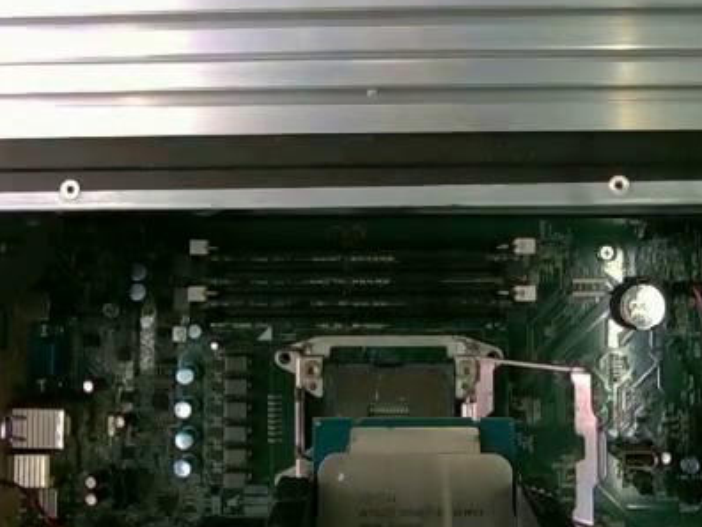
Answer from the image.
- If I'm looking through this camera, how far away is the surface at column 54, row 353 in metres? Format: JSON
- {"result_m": 0.328}
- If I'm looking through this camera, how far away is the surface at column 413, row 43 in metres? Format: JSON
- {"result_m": 0.345}
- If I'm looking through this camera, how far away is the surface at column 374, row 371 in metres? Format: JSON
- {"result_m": 0.319}
